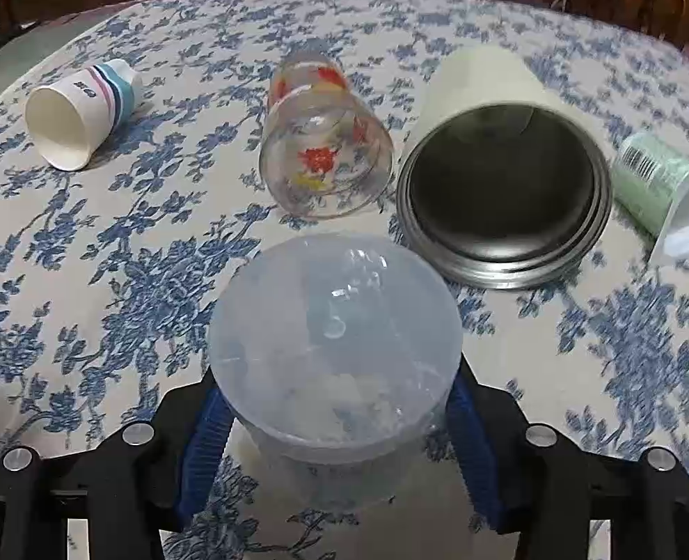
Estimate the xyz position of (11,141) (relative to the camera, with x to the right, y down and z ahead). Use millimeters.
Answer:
(-328, -129, 311)

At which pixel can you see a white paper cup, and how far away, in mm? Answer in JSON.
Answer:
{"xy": [83, 111], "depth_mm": 236}

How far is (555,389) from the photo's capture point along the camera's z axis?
15.9 cm

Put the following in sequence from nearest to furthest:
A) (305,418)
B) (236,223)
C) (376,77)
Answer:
(305,418)
(236,223)
(376,77)

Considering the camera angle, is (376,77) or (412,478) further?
(376,77)

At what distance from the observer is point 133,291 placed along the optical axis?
0.644 ft

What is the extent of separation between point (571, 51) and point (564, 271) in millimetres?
386

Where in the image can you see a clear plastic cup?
(337, 333)

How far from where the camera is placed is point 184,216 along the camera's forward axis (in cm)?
23.0

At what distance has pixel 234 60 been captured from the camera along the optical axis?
37.1 cm

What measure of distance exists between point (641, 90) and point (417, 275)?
442mm

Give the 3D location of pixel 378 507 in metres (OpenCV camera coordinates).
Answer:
(0.012, 0.079, 0.135)

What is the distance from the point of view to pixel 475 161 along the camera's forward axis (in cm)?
18.0

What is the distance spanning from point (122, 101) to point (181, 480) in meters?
0.301

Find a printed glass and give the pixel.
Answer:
(323, 152)

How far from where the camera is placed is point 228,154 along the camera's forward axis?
0.267 metres

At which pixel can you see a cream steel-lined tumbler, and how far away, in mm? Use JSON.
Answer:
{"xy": [500, 180], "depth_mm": 190}

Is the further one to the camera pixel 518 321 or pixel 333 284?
pixel 518 321

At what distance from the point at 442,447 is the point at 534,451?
0.080 metres

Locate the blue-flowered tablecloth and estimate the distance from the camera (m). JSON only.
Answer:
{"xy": [688, 403], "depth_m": 0.145}

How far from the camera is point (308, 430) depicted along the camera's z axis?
79 millimetres

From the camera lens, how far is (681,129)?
11.81 inches

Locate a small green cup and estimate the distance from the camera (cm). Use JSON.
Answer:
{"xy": [667, 187], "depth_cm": 17.5}
